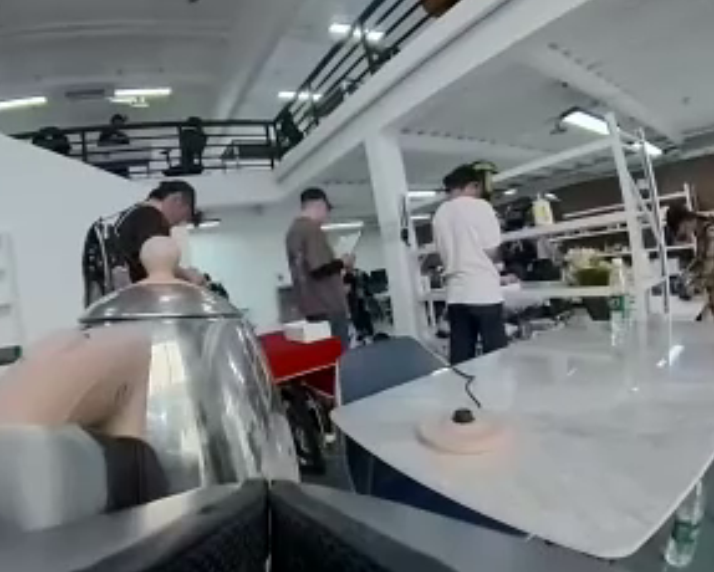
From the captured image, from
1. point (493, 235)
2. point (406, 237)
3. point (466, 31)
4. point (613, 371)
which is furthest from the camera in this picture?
point (406, 237)

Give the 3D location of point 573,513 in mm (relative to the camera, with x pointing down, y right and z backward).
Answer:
(248, 255, -375)

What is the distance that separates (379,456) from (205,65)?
321.45 inches

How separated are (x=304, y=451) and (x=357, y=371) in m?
1.732

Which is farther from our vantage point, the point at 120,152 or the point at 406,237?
the point at 120,152

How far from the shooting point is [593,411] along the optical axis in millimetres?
643

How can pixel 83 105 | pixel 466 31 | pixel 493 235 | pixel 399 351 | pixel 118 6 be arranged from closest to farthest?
pixel 399 351 < pixel 493 235 < pixel 466 31 < pixel 118 6 < pixel 83 105

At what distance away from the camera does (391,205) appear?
142.32 inches

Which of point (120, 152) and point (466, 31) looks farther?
point (120, 152)

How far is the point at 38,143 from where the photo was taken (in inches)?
150.72

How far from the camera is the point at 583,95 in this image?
3671 mm

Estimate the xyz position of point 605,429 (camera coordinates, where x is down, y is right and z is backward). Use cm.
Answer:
(22.5, 41.4, -56.5)

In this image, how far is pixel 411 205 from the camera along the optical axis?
3.637m

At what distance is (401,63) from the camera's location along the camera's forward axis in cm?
294.3

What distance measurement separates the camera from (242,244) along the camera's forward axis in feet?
18.593

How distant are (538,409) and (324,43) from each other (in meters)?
7.061

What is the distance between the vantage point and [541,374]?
0.905m

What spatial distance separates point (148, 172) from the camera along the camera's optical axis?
15.118 ft

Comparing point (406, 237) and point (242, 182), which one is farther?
point (242, 182)

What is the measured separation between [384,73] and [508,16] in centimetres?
120.8

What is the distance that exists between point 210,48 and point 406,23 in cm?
458.0

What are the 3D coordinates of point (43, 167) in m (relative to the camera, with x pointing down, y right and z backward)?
(-1.177, -2.897, -2.686)

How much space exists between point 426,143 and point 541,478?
4502mm
